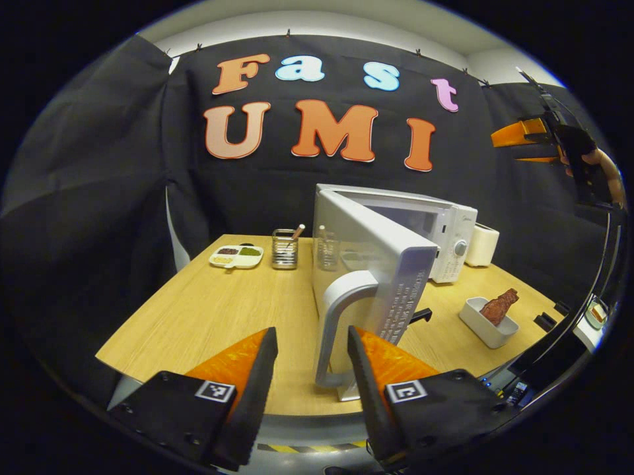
Given the little tray at (x=236, y=256) and the tabletop at (x=204, y=317), return the one farther from the camera.
Answer:
the little tray
The white microwave oven at (x=449, y=231) and pixel (x=345, y=161): how much farther off is the second one?
Answer:
approx. 0.388m
Which has the larger depth value, pixel (x=140, y=272) or pixel (x=463, y=291)?
Answer:
pixel (x=140, y=272)
Who's closer to the camera, pixel (x=305, y=101) or pixel (x=381, y=223)?
Answer:
pixel (x=381, y=223)
